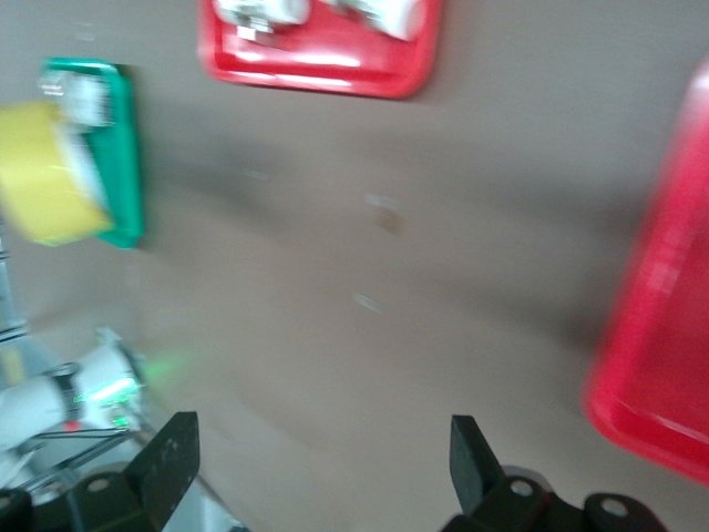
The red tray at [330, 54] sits forty-four centimetres from the gripper's fingertips.
